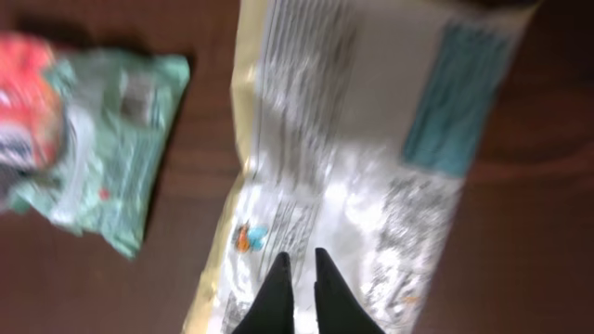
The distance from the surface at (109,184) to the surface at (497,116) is 215 millimeters.
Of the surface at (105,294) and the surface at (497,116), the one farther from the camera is the surface at (105,294).
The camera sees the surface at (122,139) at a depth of 163 millimeters.
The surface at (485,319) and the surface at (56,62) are 290 millimeters apart.
